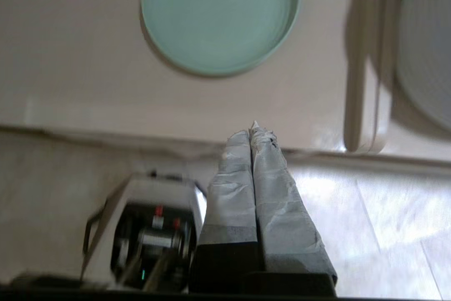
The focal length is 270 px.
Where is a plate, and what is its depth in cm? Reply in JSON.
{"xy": [219, 33], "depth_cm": 35.3}
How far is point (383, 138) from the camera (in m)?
0.315
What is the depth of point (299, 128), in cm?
34.3
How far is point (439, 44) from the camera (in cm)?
23.2
